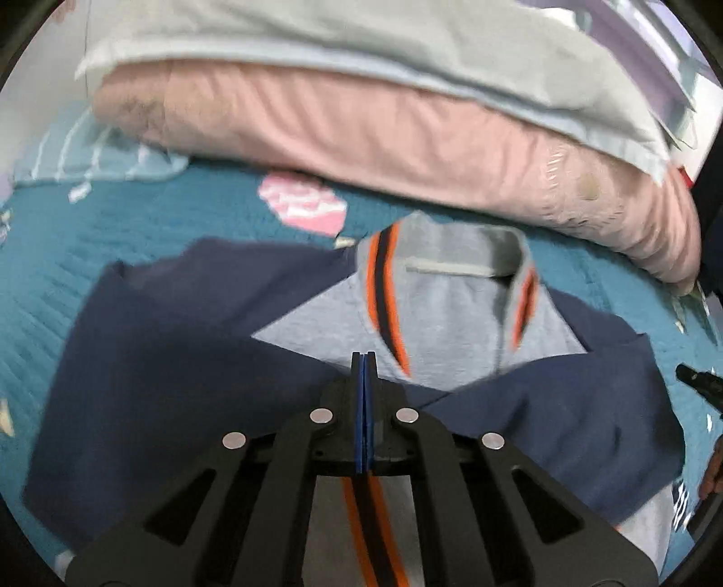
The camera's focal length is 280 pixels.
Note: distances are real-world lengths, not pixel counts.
straight-line distance point (216, 139) to point (206, 416): 237 millimetres
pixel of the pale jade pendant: No pale jade pendant in this image
depth to the long pink pillow near (362, 135): 210 millimetres
